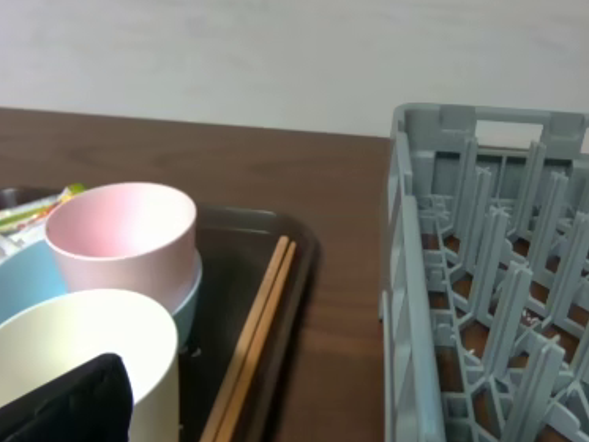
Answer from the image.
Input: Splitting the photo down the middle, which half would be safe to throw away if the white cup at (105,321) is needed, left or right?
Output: right
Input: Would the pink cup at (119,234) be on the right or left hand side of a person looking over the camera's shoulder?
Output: left
